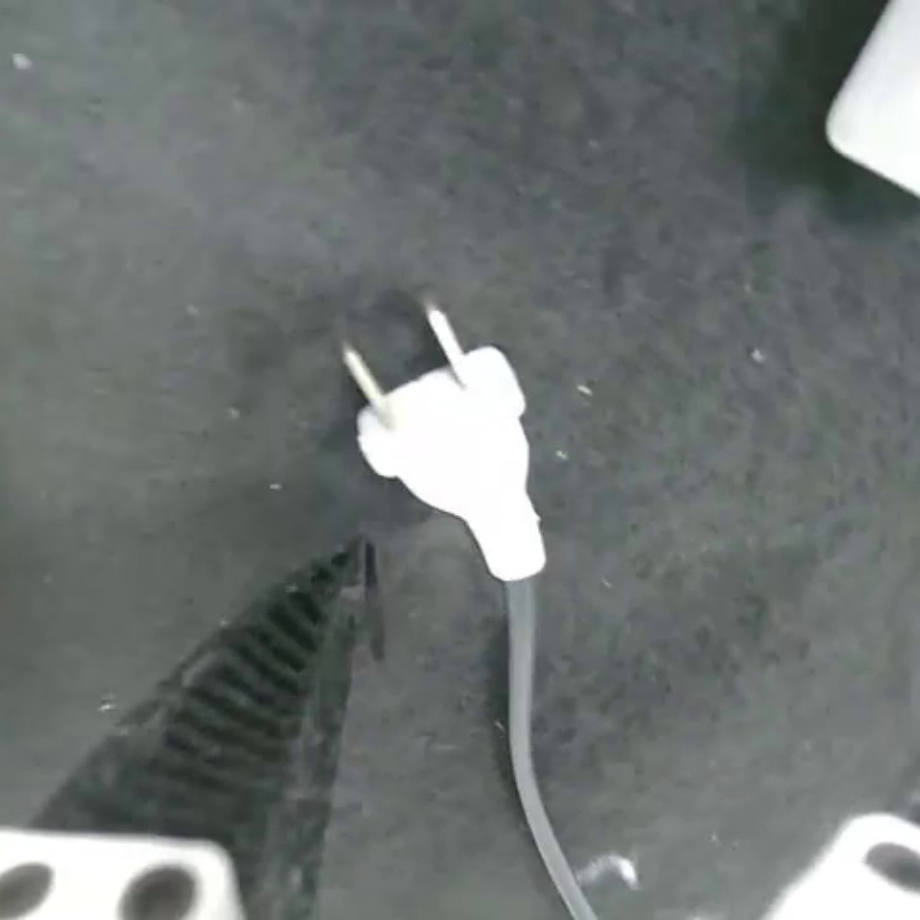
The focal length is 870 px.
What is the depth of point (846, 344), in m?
0.14
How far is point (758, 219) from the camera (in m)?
0.13
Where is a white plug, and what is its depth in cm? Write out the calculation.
Pixel: (445, 436)
Edge pixels: (368, 461), (525, 433)
Size in the image = sqrt((525 - 368)**2 + (461 - 433)**2) = 159 px
Real size ~ 2.5 cm
Depth = focal length * real size / size in the image = 870 * 2.5 / 159 = 13.7 cm
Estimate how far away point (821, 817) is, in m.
0.21
